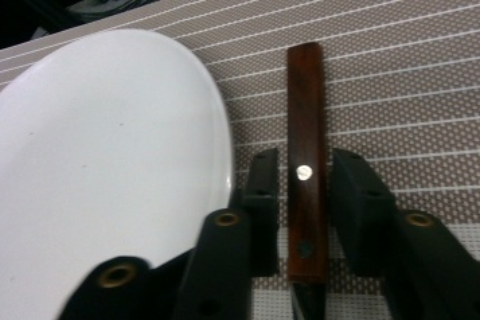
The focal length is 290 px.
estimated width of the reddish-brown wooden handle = 0.5 in
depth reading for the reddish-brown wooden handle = 4.4 in
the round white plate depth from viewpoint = 6.0 in
